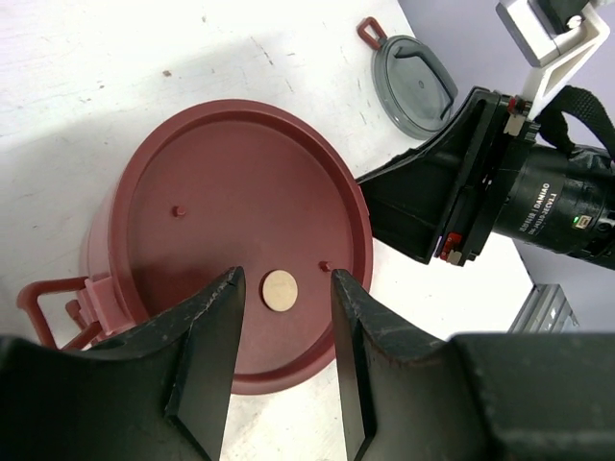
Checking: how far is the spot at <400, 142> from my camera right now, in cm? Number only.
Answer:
48.2
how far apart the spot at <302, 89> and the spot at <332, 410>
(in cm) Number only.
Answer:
32.6
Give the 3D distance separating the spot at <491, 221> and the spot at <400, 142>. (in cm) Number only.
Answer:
29.9
